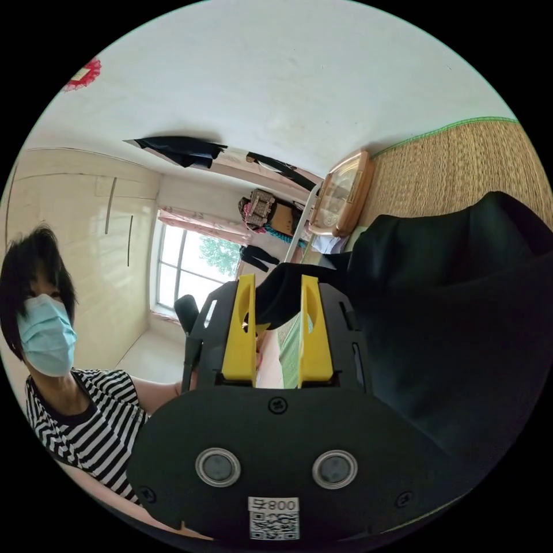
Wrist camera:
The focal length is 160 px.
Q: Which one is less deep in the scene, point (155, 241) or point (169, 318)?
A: Point (155, 241) is in front.
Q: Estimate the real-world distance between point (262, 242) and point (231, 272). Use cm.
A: Approximately 120 cm.
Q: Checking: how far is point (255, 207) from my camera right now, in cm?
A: 244 cm.
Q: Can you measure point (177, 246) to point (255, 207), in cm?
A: Straight line: 271 cm.
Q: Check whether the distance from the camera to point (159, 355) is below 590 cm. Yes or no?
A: yes
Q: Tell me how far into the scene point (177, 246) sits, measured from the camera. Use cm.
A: Its depth is about 379 cm.
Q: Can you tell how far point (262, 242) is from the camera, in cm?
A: That's 354 cm.
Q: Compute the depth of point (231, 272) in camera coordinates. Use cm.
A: The camera is 407 cm from point (231, 272).
